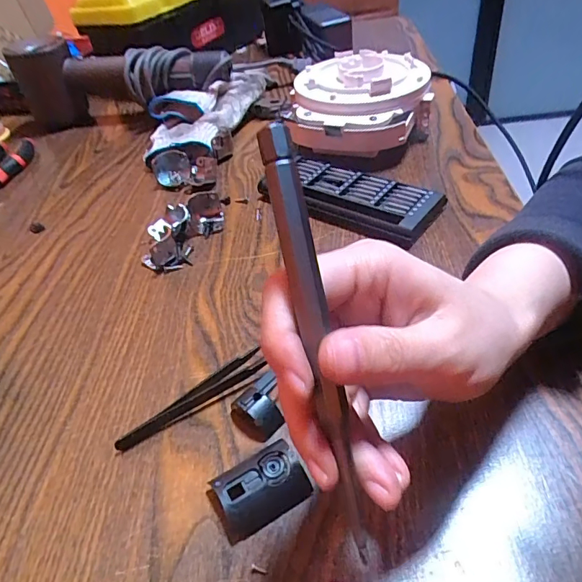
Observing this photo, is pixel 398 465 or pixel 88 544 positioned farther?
pixel 88 544

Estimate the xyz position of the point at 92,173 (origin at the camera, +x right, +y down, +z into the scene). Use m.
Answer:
(-0.217, -0.128, 0.504)

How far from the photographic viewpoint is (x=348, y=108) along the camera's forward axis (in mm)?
435

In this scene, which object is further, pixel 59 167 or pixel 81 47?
pixel 81 47

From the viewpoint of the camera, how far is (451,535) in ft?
0.690

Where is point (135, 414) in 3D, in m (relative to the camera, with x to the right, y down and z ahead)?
(-0.093, 0.074, 0.276)

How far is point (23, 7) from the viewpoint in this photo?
2.737 ft

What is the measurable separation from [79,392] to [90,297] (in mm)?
91

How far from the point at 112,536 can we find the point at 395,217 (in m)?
0.283

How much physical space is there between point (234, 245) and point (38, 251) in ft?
0.589

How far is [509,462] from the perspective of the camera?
0.227 meters

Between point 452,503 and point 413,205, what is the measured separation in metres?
0.231

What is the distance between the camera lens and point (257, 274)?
357 mm

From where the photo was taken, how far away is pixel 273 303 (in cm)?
14.7

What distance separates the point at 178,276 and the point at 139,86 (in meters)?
0.356

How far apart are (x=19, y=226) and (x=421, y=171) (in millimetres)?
391

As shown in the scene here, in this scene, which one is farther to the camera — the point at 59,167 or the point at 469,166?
the point at 59,167

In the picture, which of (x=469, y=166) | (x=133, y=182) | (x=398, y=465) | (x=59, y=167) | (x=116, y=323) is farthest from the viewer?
(x=59, y=167)

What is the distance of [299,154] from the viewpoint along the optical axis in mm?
455

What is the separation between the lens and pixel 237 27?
73.8cm

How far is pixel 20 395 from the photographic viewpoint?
29.6 centimetres

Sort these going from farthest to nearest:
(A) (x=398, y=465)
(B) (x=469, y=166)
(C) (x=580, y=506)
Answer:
(B) (x=469, y=166)
(C) (x=580, y=506)
(A) (x=398, y=465)

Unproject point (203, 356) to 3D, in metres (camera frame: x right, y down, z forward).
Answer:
(-0.058, 0.043, 0.303)
